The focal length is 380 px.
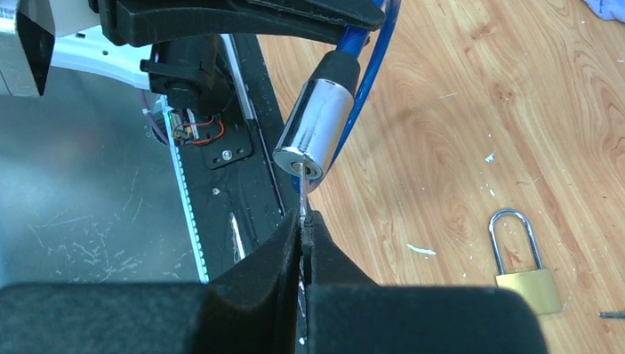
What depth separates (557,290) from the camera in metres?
0.41

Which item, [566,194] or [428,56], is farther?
[428,56]

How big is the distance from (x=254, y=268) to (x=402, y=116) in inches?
16.88

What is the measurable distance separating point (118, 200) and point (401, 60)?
44.1 cm

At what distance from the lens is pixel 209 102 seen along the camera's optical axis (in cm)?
48.6

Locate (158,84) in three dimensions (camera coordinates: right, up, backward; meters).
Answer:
(-0.171, 0.102, -0.425)

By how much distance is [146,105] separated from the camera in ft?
1.87

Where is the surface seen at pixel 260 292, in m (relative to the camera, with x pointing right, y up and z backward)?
(-0.010, -0.022, -0.074)

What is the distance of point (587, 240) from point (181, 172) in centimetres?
50.7

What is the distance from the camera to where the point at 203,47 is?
0.42m

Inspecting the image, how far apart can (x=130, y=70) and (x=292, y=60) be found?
0.22m

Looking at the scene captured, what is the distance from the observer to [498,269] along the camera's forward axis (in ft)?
1.40

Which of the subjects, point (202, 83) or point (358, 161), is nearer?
point (202, 83)

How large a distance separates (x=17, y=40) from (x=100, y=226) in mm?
485

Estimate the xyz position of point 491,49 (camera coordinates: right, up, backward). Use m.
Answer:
(0.228, 0.163, -0.477)

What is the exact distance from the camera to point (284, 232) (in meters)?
0.12

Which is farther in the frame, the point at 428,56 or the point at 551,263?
the point at 428,56

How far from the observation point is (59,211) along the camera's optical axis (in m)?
0.57

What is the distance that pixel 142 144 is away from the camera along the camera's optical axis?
0.56 m

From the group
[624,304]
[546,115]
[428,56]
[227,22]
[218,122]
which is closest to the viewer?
[227,22]

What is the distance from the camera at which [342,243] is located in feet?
1.55

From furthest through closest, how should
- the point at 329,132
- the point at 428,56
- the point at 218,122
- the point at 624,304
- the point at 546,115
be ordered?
the point at 218,122 > the point at 428,56 > the point at 546,115 > the point at 624,304 > the point at 329,132

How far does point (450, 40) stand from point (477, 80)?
0.07m
